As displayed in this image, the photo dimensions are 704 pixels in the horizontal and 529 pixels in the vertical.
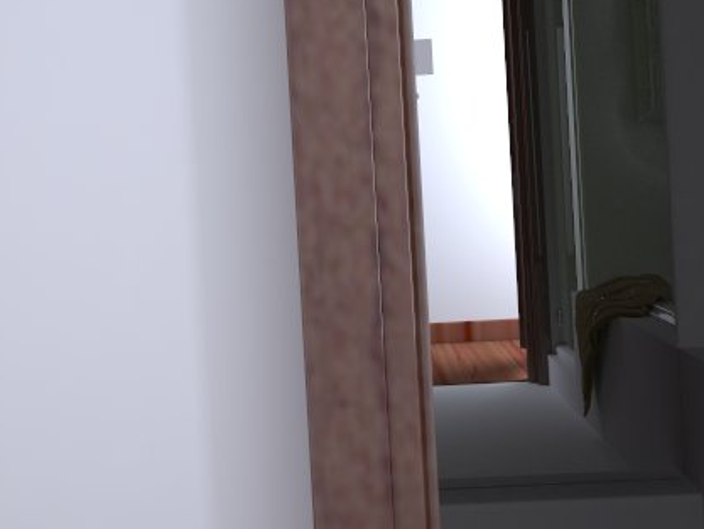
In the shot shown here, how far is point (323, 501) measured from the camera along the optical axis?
1076 mm

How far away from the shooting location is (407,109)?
3.59ft

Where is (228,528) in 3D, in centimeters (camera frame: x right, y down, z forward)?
(-9, 20, 113)

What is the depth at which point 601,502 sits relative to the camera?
11.9 ft

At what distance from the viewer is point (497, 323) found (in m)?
3.76

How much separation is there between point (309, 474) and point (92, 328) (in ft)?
0.64

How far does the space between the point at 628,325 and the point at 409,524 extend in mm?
2758

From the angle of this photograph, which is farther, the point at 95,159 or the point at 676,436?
the point at 676,436

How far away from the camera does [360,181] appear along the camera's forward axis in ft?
3.48

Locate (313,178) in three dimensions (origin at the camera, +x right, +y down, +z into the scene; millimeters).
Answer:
(-28, -61, 1061)

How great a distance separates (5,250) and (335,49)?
0.29 meters

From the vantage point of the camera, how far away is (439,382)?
3769 mm

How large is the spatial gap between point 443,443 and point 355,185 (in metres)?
2.77

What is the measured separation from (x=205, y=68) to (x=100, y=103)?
0.08 m

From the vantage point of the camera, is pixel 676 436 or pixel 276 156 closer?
pixel 276 156

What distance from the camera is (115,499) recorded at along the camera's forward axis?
113cm

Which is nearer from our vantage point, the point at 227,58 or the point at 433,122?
the point at 227,58

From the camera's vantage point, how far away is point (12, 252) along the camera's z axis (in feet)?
3.66

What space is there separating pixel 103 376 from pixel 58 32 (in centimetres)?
26

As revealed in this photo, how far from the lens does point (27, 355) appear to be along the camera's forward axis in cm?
112

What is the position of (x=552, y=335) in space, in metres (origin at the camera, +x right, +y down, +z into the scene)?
(0.50, 0.17, 3.76)
